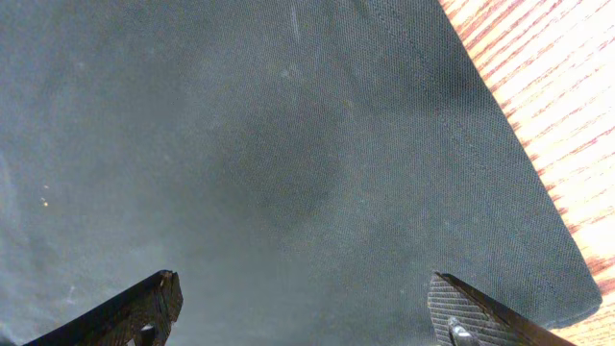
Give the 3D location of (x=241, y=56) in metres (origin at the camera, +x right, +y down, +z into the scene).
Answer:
(-0.030, -0.055, 0.149)

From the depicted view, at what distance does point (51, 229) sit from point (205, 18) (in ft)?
0.79

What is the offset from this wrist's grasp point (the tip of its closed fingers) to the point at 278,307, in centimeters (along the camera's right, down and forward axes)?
(-1.8, 5.9, 12.2)

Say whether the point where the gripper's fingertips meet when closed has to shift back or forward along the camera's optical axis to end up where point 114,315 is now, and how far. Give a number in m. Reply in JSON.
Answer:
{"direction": "back", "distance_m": 0.030}

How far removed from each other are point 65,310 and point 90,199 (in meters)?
0.18

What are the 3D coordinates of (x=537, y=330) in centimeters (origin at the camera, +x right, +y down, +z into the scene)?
(4.5, 3.1, 6.0)

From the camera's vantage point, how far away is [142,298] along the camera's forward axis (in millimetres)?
74

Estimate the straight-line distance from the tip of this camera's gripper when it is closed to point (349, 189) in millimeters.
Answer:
75

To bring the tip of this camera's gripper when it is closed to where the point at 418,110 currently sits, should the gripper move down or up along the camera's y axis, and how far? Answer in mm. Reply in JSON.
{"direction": "up", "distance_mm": 62}

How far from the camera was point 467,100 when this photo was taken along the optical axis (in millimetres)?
128

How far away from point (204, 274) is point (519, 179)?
20.4 cm

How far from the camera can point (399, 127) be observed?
0.462ft

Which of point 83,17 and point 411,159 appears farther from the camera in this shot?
point 83,17

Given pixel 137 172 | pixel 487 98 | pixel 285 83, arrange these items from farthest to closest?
pixel 137 172 → pixel 285 83 → pixel 487 98

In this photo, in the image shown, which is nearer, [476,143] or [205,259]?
[476,143]

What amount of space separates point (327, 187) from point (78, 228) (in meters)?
0.22

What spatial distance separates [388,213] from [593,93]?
0.306 ft

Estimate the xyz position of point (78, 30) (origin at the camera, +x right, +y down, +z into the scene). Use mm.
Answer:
(-125, -78, 171)

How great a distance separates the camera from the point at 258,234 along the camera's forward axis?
19.4 centimetres

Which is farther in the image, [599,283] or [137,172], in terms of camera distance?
[137,172]

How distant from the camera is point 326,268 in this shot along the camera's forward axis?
0.19 m

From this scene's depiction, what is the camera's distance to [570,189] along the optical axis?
0.13 m

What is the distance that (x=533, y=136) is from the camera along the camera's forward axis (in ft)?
0.41

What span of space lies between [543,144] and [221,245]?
0.18 meters

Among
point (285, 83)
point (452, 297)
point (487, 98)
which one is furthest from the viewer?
point (285, 83)

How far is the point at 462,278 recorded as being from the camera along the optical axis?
0.536 ft

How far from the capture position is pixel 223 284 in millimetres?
225
